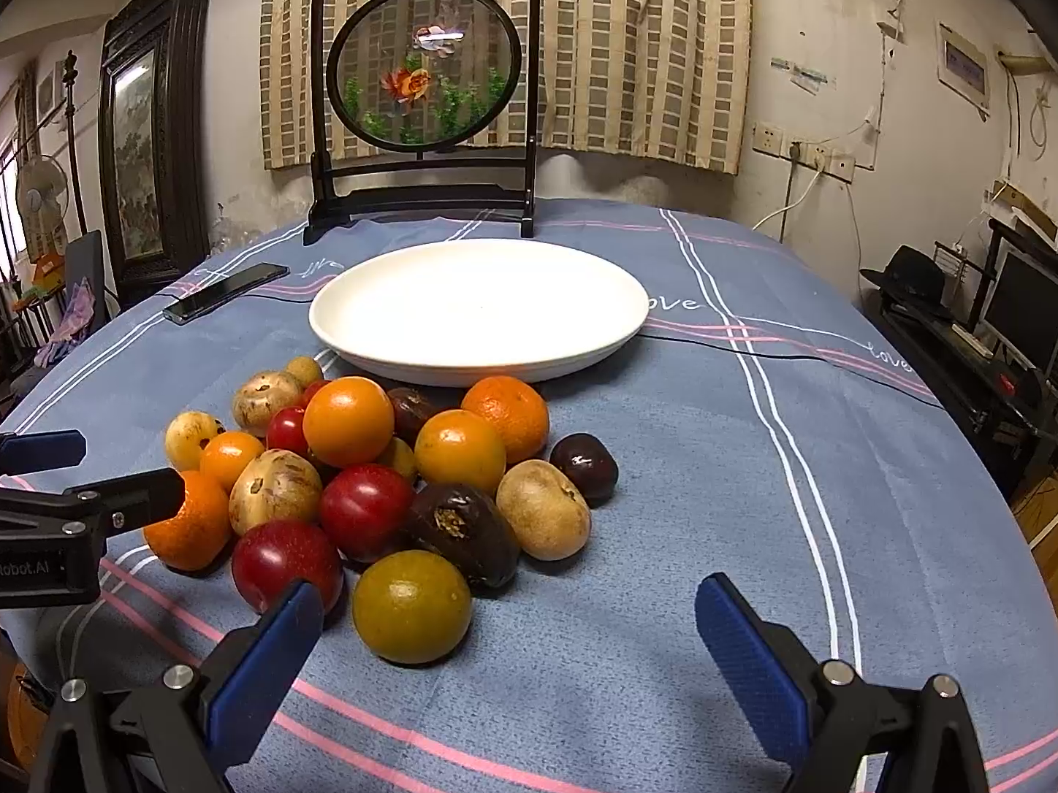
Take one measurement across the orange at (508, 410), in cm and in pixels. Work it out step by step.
True size ≈ 4.3 cm
Edge pixels: (483, 379), (540, 449)
Size in the image = √((540 - 483)² + (449 - 379)²) = 90 px
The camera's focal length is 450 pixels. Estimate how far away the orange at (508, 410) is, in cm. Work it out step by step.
Distance from the camera = focal length × true size / size in the image = 450 × 4.3 / 90 = 21.5 cm
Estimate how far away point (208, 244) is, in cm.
130.5
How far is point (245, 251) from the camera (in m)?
0.535
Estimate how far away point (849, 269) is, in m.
1.008
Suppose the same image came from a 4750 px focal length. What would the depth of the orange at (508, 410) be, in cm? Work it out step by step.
Distance from the camera = focal length × true size / size in the image = 4750 × 4.3 / 90 = 226.9 cm
